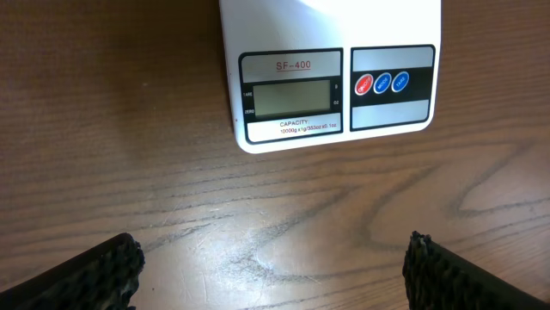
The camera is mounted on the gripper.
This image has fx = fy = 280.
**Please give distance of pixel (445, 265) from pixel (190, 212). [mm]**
Roughly 155 millimeters.

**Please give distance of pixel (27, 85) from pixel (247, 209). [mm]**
Roughly 149 millimeters.

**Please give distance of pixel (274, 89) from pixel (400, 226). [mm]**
Roughly 161 millimeters.

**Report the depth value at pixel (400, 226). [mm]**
Roughly 239 millimeters.

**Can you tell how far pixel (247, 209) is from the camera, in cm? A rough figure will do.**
Roughly 20 centimeters.

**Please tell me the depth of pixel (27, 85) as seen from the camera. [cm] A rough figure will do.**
Roughly 16 centimeters.

